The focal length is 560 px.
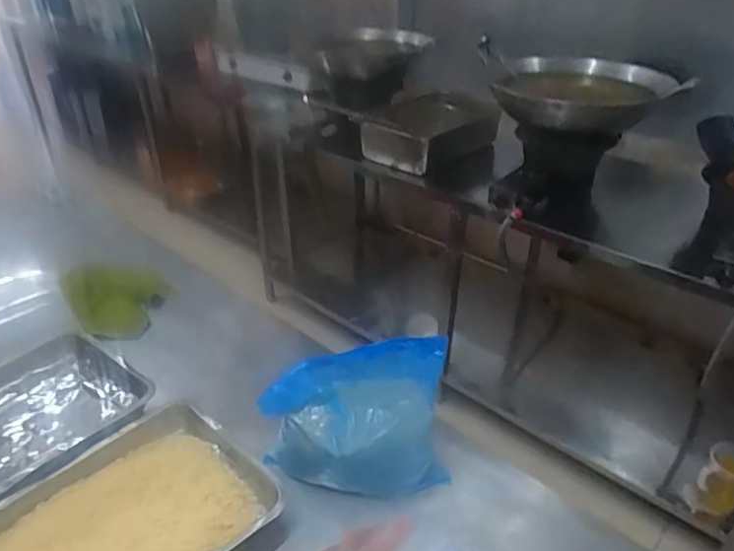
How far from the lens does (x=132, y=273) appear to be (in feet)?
4.168

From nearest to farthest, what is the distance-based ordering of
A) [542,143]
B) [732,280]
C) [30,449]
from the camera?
[30,449] → [732,280] → [542,143]

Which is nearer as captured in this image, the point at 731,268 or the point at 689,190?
the point at 731,268

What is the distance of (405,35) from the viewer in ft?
7.706

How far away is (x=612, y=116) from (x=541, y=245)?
0.969 meters

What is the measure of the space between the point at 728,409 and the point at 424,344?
5.836ft

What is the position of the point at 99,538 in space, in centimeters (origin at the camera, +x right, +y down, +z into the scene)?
(-34.9, 34.2, 72.5)

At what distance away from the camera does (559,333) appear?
7.700 ft

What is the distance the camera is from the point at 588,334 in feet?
7.519

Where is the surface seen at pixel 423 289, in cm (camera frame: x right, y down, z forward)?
(21.8, 5.4, 216.5)

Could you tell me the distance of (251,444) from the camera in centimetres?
96.2

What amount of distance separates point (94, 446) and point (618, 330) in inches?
78.76

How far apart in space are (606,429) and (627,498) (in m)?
0.223

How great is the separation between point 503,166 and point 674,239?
763mm

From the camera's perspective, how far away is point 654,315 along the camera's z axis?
215.4 cm

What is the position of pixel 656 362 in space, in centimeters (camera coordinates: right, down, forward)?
(111.6, 33.4, 215.0)

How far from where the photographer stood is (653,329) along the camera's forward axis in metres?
2.160

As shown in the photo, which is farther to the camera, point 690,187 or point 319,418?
point 690,187

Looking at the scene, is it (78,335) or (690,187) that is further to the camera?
(690,187)

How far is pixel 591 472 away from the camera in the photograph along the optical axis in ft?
6.127

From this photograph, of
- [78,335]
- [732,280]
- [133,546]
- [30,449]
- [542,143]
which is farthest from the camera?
[542,143]

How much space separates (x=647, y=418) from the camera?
2.129 metres

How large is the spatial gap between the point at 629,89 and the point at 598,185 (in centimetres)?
50.7
